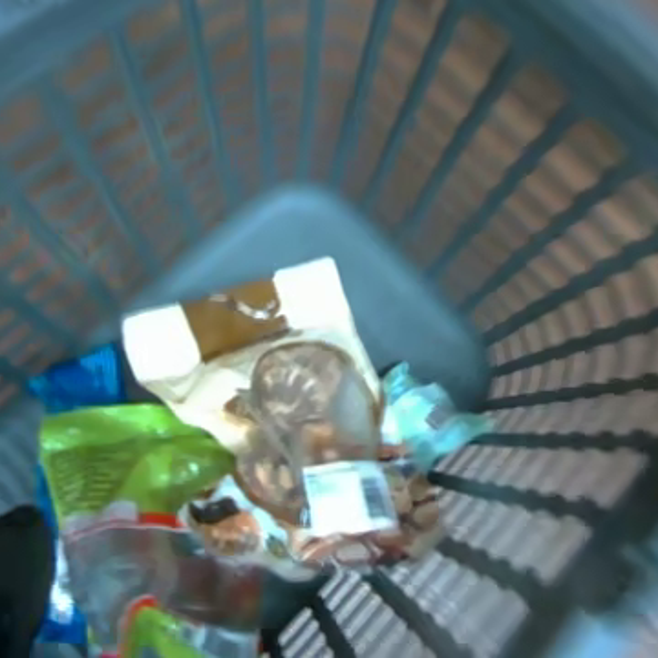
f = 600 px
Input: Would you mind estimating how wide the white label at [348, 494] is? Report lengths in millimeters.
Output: 48
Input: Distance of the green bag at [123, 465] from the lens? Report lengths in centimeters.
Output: 35.6
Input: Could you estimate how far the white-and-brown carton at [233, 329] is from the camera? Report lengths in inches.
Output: 16.3
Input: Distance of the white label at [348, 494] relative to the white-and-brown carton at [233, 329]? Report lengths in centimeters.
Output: 14.8
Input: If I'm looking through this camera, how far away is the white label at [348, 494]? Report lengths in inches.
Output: 13.0
